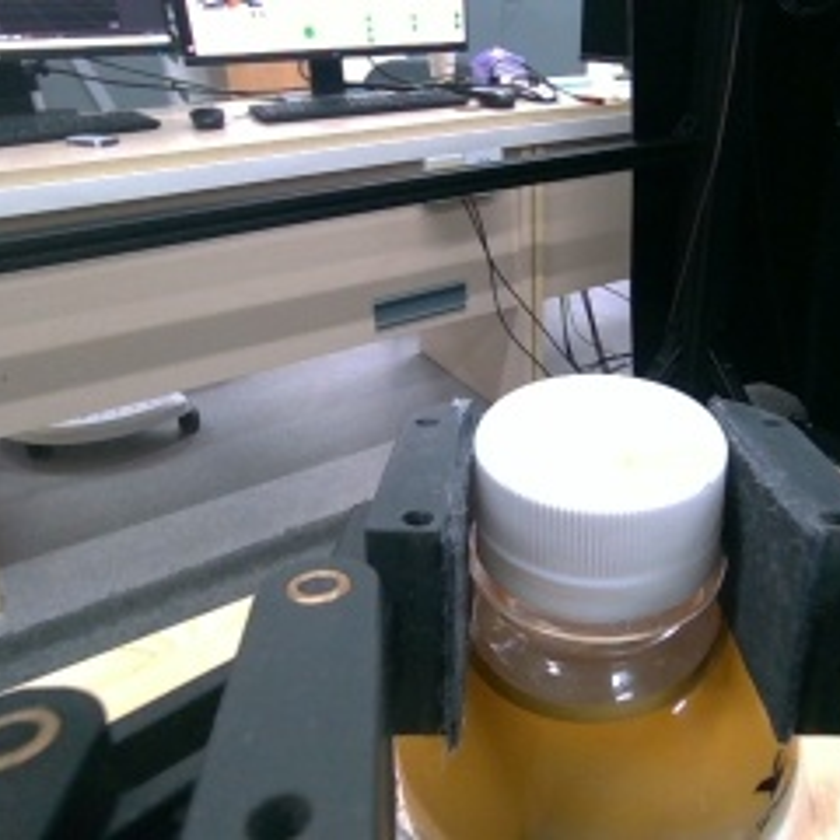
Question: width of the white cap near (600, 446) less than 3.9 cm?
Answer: yes

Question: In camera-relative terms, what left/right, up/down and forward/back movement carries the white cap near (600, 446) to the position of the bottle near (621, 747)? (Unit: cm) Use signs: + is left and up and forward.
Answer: (-0.2, -3.4, -0.4)

